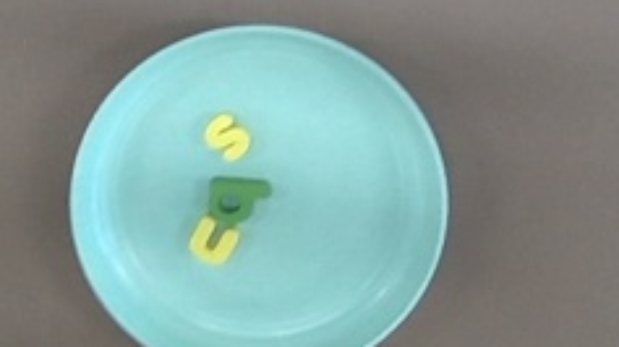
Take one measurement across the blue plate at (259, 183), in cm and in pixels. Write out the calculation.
Real size ≈ 19.8 cm
Edges: (71, 204), (447, 204)
Size in pixels = 447 − 71 = 376 px
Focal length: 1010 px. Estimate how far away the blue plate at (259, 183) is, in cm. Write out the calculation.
Depth = focal length × real size ÷ size in pixels = 1010 × 19.8 ÷ 376 = 53.2 cm
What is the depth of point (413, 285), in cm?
54.3
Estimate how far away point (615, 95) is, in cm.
54.1
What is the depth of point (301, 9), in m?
0.534
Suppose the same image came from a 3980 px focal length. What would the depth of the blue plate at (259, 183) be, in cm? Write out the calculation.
Depth = focal length × real size ÷ size in pixels = 3980 × 19.8 ÷ 376 = 209.6 cm
